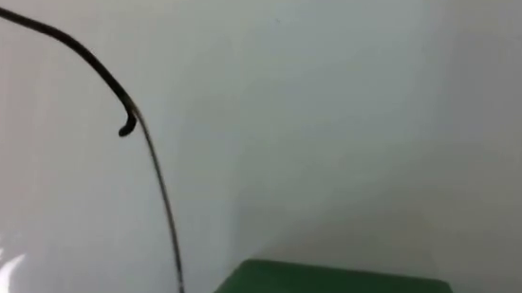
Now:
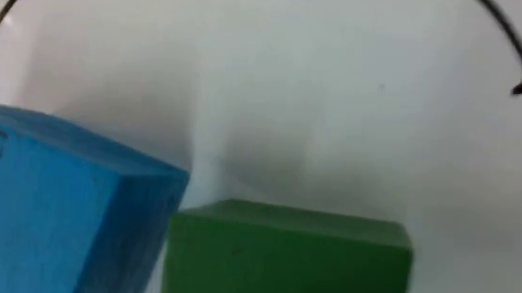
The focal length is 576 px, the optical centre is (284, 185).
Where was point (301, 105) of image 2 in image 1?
out of view
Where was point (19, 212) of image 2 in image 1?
out of view
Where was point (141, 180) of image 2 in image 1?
out of view
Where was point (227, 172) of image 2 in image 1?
out of view
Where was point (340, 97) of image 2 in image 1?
out of view
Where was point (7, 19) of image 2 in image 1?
out of view
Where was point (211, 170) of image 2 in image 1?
out of view
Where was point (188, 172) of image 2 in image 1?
out of view
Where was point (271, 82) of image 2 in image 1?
out of view
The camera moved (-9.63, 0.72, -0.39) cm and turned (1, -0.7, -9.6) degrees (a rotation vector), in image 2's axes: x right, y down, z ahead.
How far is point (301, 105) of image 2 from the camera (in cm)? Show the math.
Match in image 1: out of view, so can't triangulate
Depth ≈ 16.6 cm
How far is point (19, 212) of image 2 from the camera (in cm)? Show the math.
Match in image 1: out of view, so can't triangulate
Depth ≈ 12.5 cm
